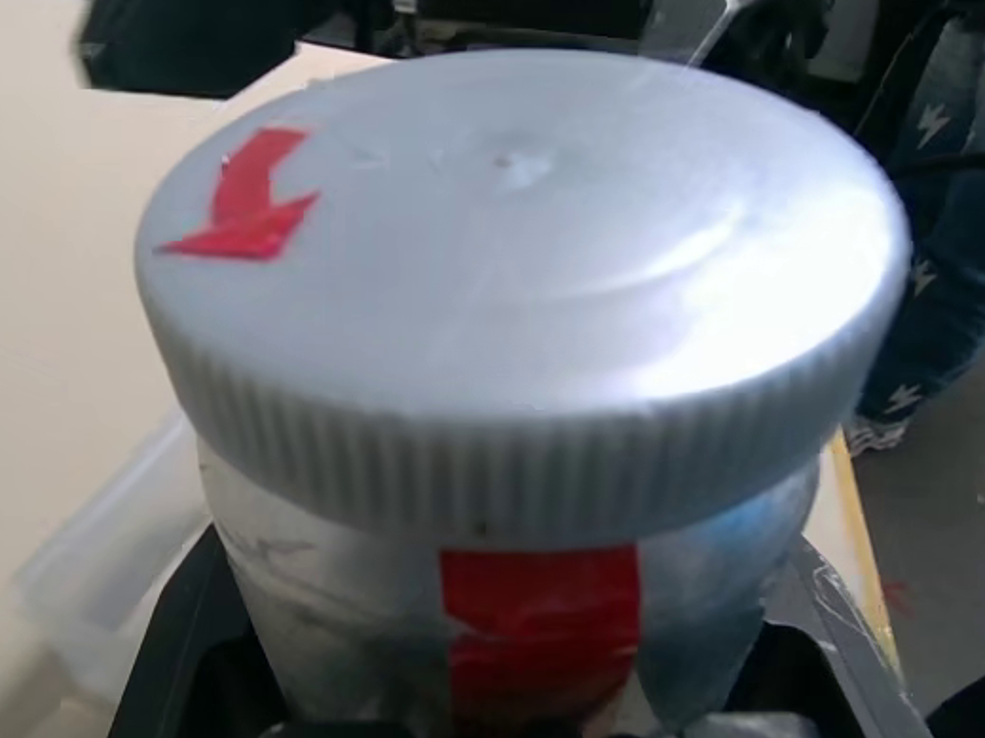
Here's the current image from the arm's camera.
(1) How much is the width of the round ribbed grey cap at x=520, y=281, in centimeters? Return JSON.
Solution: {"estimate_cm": 5.7}
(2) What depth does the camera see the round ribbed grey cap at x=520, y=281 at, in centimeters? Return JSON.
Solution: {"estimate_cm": 5.5}
